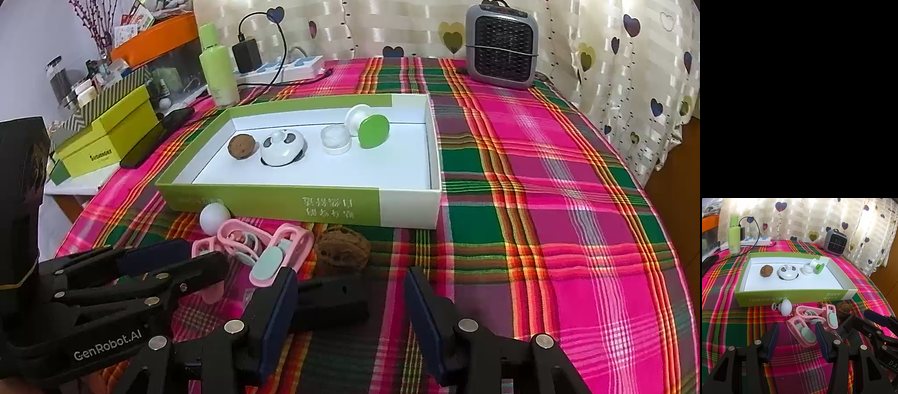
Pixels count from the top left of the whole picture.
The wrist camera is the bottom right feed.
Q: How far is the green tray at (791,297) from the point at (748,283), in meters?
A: 0.101 m
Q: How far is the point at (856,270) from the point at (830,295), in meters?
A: 0.340 m
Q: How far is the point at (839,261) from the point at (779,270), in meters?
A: 0.316 m
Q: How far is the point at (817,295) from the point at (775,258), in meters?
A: 0.156 m
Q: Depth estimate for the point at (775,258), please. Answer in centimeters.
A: 23.1 cm
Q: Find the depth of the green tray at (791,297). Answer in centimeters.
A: 14.6 cm
